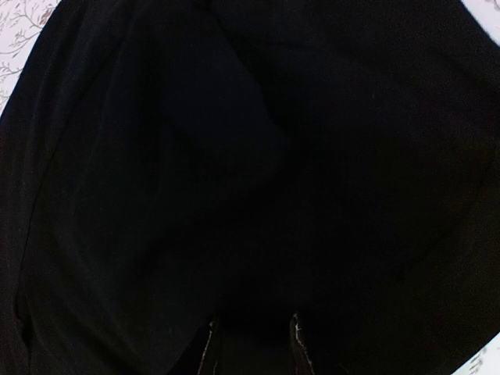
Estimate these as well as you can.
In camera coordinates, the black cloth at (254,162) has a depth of 9.3 centimeters.
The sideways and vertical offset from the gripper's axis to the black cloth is 0.0 centimeters to the left and 5.5 centimeters up.
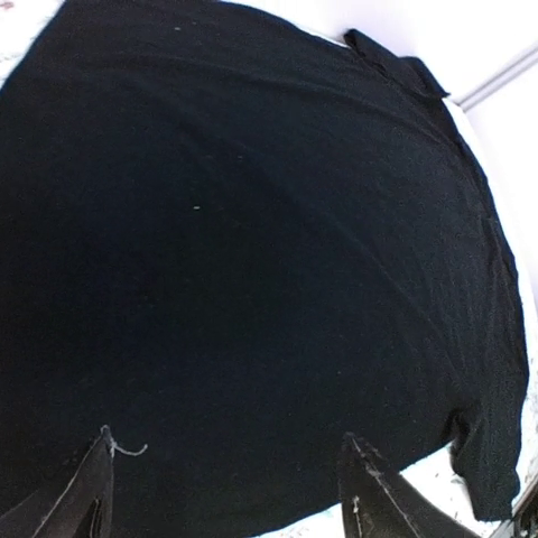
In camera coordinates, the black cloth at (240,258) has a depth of 27.2 centimeters.
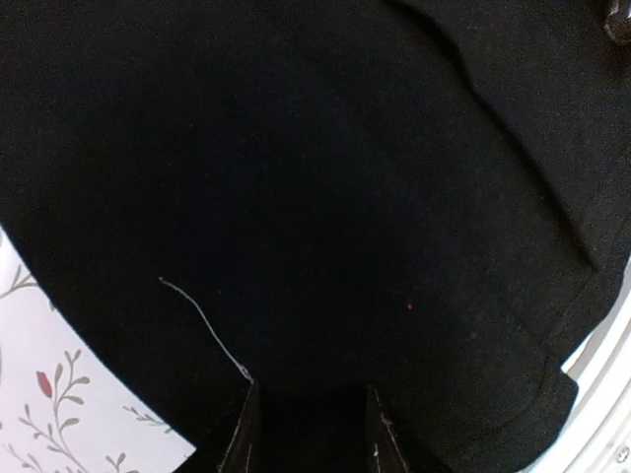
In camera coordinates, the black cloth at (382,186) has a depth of 9.2 centimeters.
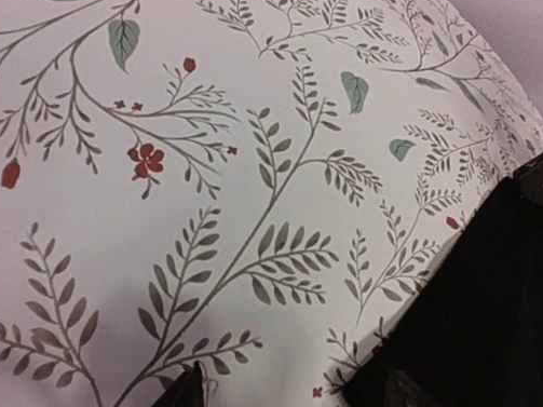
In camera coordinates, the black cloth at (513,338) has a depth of 15.3 centimeters.
